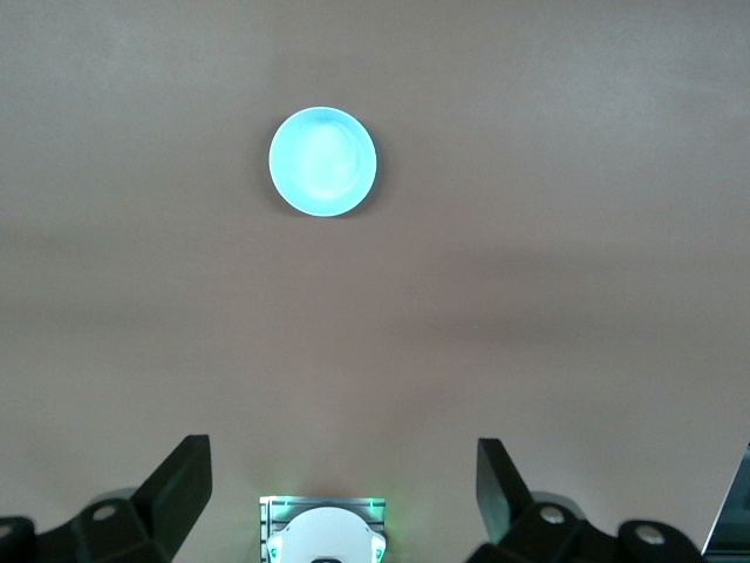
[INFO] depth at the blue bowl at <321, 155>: 0.545 metres.
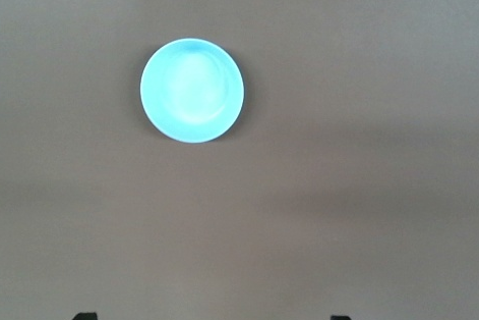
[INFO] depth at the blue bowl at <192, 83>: 0.495 metres.
